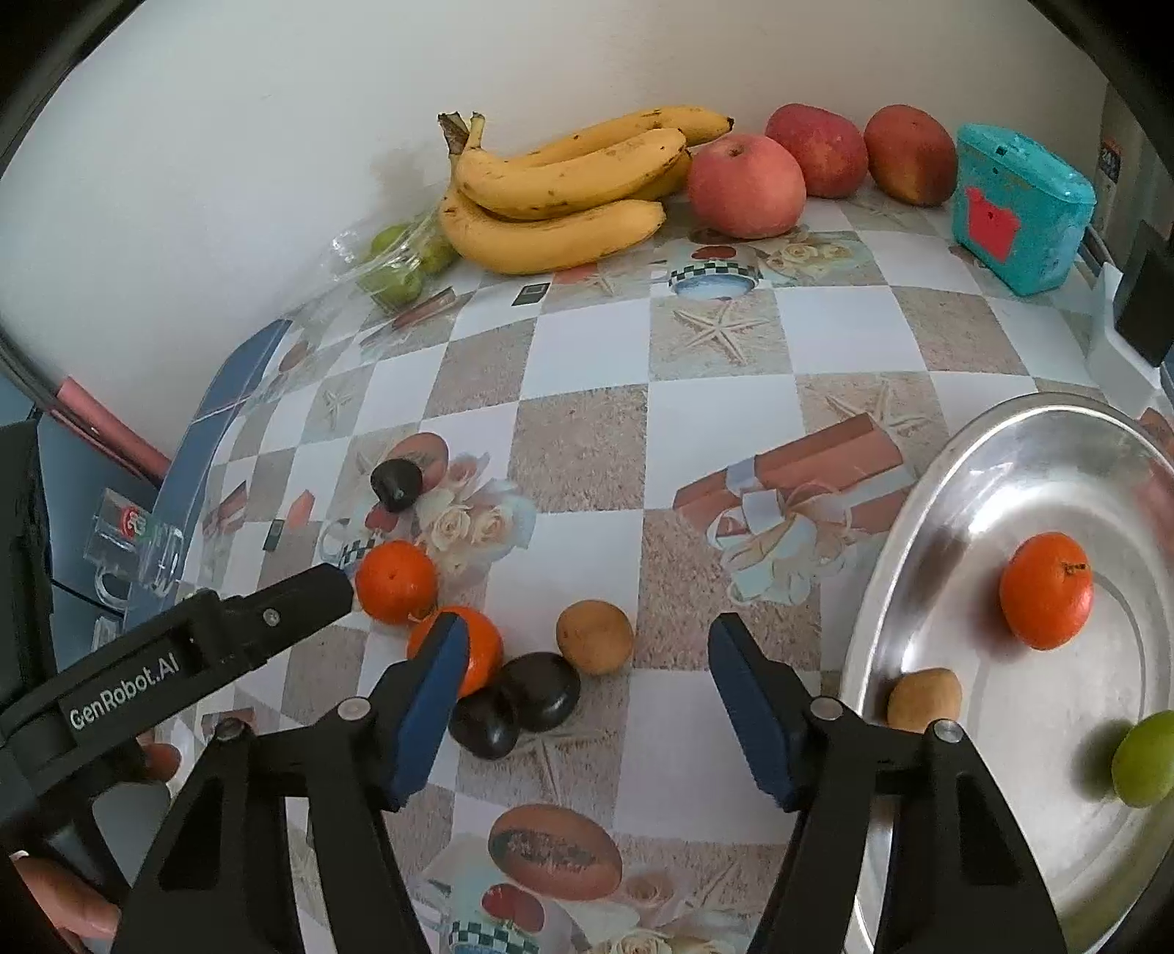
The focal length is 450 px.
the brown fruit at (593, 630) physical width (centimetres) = 2.6
